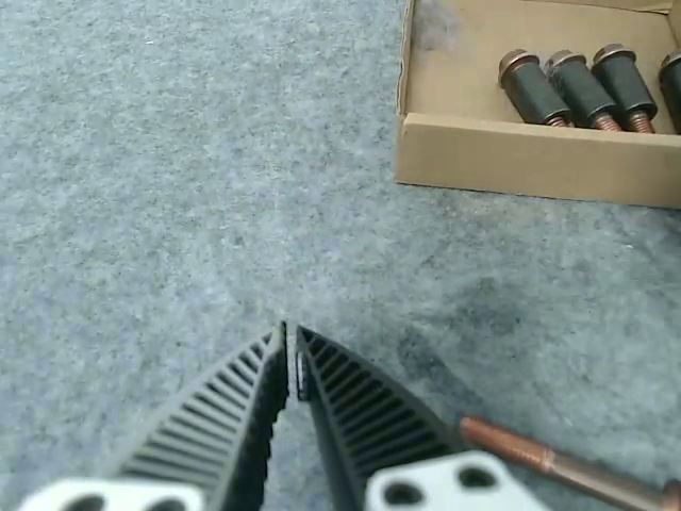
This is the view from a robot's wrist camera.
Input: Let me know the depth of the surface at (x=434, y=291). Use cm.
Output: 19 centimeters
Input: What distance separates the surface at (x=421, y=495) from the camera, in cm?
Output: 7 centimeters
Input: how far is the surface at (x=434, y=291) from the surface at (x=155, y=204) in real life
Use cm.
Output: 13 centimeters
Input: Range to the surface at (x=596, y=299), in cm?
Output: 19 centimeters
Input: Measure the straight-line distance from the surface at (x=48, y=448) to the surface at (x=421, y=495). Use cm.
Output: 15 centimeters
